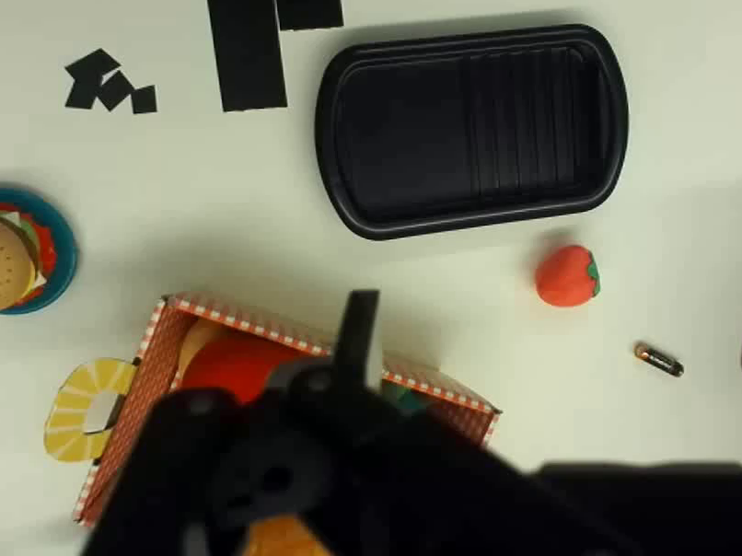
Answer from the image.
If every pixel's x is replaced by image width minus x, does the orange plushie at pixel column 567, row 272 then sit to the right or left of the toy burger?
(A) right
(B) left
(B) left

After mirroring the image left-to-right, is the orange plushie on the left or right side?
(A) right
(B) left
(B) left

